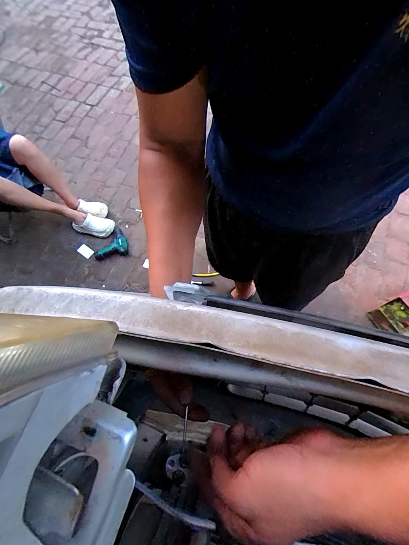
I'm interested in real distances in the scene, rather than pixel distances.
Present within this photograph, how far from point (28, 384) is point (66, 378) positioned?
0.012 meters

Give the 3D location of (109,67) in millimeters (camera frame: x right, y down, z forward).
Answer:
(-818, -1762, 2100)

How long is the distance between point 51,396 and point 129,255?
4.677 ft

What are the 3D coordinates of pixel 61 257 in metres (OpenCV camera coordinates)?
(-0.848, -0.088, 1.445)

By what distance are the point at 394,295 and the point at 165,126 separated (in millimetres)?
1424

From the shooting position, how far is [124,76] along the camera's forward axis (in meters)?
2.062

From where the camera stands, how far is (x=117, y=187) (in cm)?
167.1

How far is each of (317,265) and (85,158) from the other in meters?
1.840

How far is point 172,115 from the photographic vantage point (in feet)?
1.116

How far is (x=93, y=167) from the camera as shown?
5.691ft

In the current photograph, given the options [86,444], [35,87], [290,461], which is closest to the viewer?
[86,444]

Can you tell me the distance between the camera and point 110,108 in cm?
192.1

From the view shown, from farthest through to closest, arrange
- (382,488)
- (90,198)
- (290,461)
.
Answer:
(90,198) > (290,461) > (382,488)

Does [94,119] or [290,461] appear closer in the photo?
[290,461]

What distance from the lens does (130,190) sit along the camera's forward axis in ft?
5.504

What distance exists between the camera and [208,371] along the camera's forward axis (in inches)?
6.66

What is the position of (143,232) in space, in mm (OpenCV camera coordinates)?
(-390, -252, 1551)

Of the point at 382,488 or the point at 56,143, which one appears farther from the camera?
the point at 56,143

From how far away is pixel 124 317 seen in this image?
184mm

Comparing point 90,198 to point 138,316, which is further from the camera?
point 90,198

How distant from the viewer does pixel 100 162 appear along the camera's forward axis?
1.758 metres

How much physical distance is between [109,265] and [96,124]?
1.206 meters

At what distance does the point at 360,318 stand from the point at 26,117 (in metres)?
2.642
